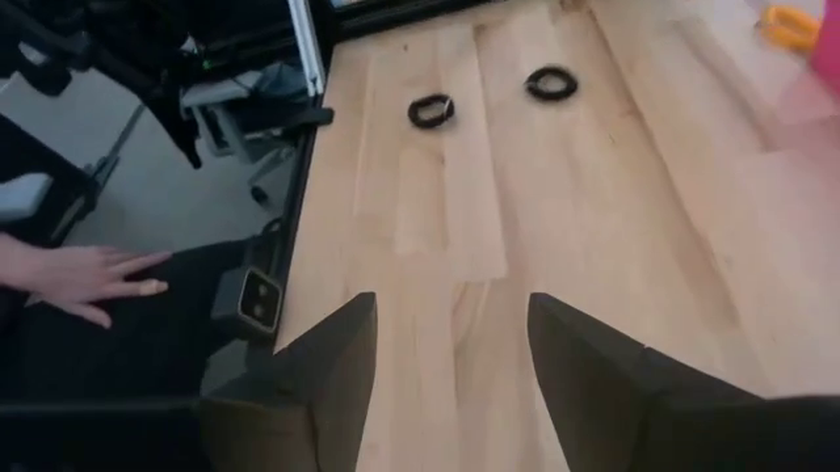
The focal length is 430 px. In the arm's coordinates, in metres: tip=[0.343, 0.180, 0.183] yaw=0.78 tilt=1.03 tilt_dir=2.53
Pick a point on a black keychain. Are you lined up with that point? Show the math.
Black keychain: pixel (439, 98)
Where the gripper would land if lowered vertically: (524, 451)
Error right in the image ≈ -0.038 m
Error up in the image ≈ 0.341 m
Image right, in the arm's axes = (cos(yaw), sin(yaw)) = (cos(0.78), sin(0.78)) = (0.711, 0.703)
Image up, in the arm's axes = (-sin(yaw), cos(yaw)) = (-0.703, 0.711)
Move = error right * image right + error up * image up = -0.038 * (0.711, 0.703) + 0.341 * (-0.703, 0.711) = (-0.267, 0.216) m
Goal = tip + move = (0.343, 0.180) + (-0.267, 0.216) = (0.076, 0.396) m
Length of the move = sqrt((-0.267)^2 + 0.216^2) = 0.343 m
Lined up (within 0.02 m)? 0.343 >= 0.02, so no
